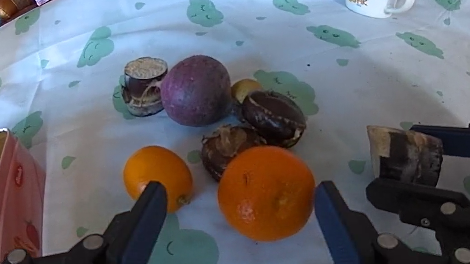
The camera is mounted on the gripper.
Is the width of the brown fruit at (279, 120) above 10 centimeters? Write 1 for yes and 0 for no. 0
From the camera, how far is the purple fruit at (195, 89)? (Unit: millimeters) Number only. 173
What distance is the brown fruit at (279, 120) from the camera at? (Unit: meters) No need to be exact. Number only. 0.16
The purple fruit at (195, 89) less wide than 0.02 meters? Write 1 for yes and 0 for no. 0
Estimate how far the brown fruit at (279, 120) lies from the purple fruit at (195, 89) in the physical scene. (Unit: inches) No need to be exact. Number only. 2
